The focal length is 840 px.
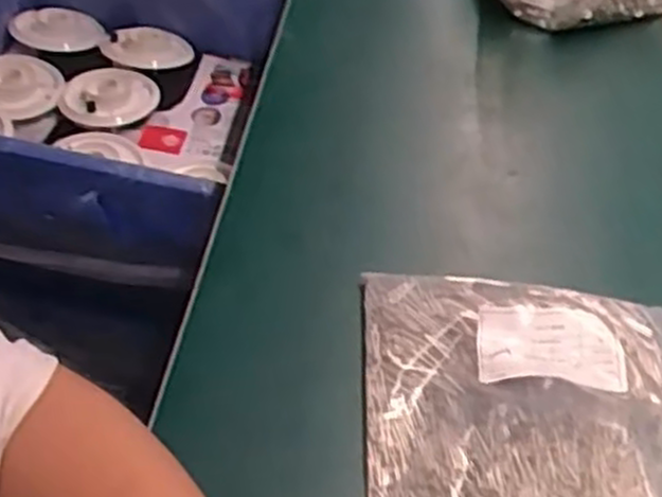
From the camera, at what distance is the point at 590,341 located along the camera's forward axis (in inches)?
18.82

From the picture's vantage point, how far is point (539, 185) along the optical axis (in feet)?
2.031

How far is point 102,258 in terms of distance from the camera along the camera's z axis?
932 mm

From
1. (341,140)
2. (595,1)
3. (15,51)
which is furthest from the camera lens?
(15,51)

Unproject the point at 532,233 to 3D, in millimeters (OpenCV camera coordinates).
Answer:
(140, -10, 585)

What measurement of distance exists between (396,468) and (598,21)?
1.593 ft

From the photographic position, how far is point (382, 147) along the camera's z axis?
0.620 metres

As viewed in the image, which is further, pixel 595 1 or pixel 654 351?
pixel 595 1

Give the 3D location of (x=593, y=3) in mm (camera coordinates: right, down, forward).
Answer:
(231, -216, 737)

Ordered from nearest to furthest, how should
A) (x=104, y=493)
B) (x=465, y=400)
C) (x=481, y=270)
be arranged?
(x=104, y=493), (x=465, y=400), (x=481, y=270)

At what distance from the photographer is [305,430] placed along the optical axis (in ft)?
1.655

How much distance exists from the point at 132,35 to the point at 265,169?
63.1cm

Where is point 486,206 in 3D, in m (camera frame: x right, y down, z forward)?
(0.111, -0.030, 0.600)

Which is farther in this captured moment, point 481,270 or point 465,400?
point 481,270

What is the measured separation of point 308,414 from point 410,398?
2.62 inches

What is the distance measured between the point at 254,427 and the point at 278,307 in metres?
0.082

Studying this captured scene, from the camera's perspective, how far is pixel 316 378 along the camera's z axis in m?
0.522

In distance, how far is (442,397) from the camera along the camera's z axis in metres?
0.478

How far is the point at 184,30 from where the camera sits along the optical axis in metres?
1.178

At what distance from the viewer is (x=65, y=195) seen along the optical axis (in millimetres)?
870

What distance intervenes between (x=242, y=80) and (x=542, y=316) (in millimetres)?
767

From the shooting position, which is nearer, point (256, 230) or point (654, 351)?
point (654, 351)

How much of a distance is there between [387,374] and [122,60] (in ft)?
2.553
